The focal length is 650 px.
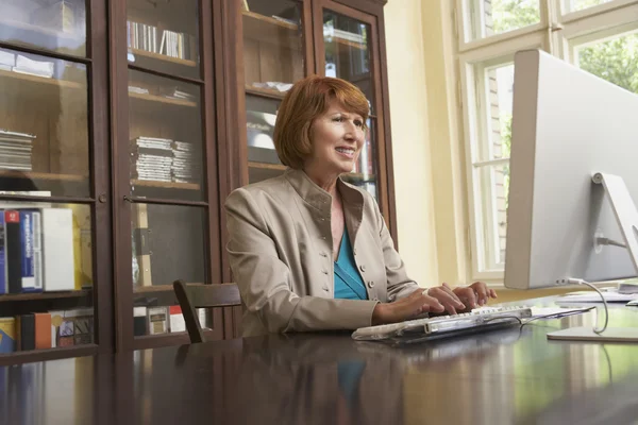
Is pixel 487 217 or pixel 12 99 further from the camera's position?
pixel 487 217

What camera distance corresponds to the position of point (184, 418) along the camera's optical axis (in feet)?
1.66

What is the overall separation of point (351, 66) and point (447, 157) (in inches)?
42.0

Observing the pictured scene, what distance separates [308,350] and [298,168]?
919 mm

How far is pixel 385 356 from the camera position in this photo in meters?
0.81

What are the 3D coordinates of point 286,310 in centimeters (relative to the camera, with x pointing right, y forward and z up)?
(-7, 131, -20)

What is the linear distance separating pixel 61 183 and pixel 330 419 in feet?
6.02

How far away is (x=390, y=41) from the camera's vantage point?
384 cm

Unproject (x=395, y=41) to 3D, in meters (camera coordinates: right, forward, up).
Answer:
(0.46, 3.88, 1.02)

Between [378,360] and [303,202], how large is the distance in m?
0.89

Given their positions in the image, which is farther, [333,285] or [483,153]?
[483,153]

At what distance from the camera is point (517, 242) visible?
2.83 ft

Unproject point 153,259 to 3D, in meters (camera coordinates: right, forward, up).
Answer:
(-0.59, 2.32, -0.17)

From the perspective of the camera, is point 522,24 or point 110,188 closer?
point 110,188

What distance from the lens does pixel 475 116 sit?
155 inches

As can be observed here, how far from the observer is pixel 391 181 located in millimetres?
3225

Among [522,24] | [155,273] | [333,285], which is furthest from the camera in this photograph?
[522,24]

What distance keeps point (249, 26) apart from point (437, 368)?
2254 millimetres

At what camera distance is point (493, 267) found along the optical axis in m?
3.86

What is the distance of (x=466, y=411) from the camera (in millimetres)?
477

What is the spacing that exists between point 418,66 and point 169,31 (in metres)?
1.99

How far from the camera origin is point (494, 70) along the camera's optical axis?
154 inches

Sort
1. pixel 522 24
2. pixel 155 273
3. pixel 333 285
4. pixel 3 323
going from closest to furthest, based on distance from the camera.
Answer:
pixel 333 285 < pixel 3 323 < pixel 155 273 < pixel 522 24
